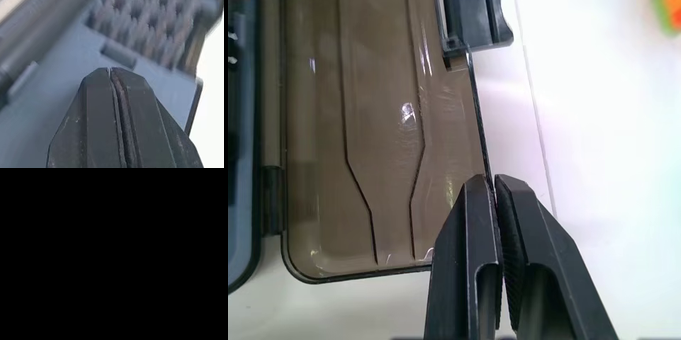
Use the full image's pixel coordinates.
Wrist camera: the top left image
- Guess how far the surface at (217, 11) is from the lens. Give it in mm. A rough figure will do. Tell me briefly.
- The depth at the surface at (217, 11) is 162 mm.
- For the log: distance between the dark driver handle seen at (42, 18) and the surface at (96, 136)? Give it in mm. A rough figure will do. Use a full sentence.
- Between the dark driver handle seen at (42, 18) and the surface at (96, 136), the distance is 71 mm.
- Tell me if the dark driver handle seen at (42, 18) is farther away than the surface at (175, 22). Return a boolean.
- false
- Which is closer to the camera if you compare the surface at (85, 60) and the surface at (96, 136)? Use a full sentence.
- Of the surface at (85, 60) and the surface at (96, 136), the shallower in depth is the surface at (96, 136).
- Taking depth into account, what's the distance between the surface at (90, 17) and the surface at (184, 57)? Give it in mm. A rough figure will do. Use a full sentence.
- The real-world distance between the surface at (90, 17) and the surface at (184, 57) is approximately 43 mm.
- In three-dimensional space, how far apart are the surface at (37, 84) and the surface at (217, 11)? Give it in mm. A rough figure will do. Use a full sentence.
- A string stretched from the surface at (37, 84) to the surface at (217, 11) would measure 104 mm.
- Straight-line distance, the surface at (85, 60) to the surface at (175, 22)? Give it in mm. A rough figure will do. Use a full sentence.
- Going straight from the surface at (85, 60) to the surface at (175, 22) covers 52 mm.
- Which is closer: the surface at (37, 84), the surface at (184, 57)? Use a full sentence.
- Of the surface at (37, 84) and the surface at (184, 57), the shallower in depth is the surface at (37, 84).
